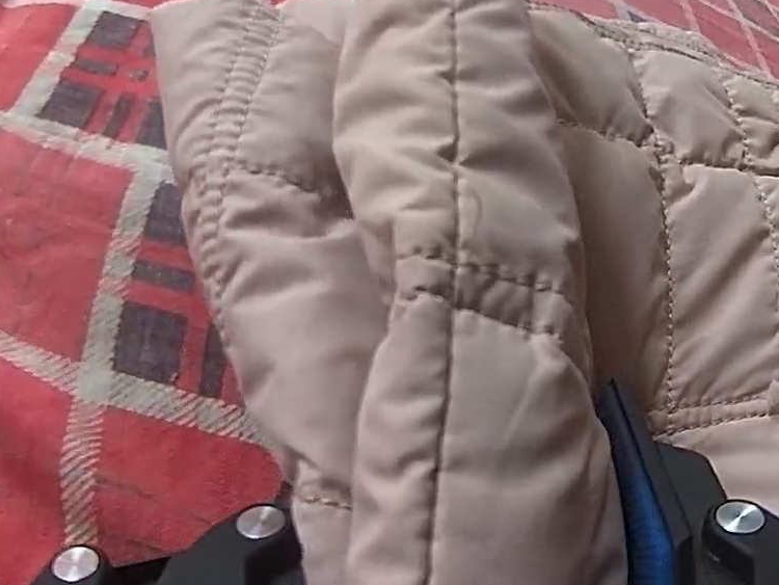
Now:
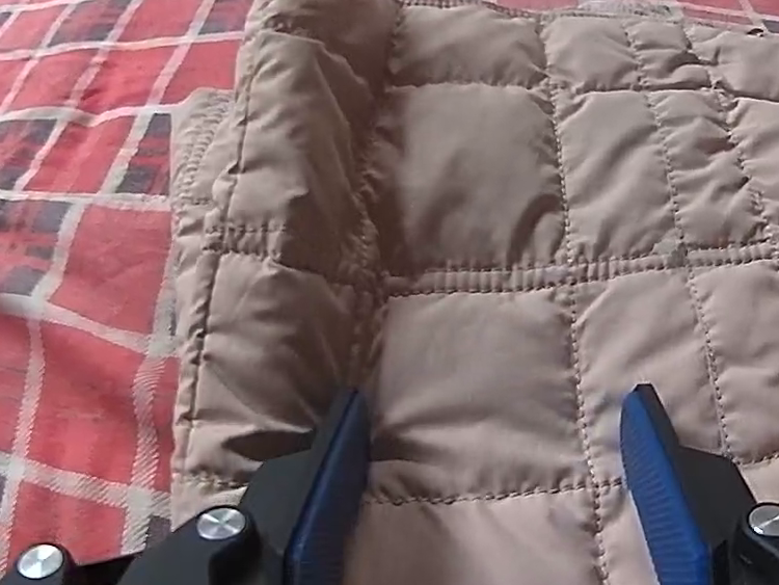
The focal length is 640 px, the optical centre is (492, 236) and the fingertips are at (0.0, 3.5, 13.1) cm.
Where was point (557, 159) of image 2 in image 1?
[666, 260]
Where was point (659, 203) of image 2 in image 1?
[768, 335]
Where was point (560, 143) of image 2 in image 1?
[670, 237]
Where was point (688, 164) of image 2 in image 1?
out of view
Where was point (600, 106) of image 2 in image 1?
[715, 191]
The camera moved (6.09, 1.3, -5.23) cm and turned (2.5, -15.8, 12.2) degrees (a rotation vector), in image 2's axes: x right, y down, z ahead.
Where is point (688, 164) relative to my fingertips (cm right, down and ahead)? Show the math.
Same point in image 1: out of view, so can't triangulate
Depth ≈ 16.4 cm
Right of the camera ≈ 5.2 cm
Down from the camera ≈ -1.9 cm
Offset = (right, down, depth) - fingertips = (5.2, -1.9, 16.4) - (0.0, 3.5, 13.1) = (5.2, -5.4, 3.3) cm
Between the fingers? no
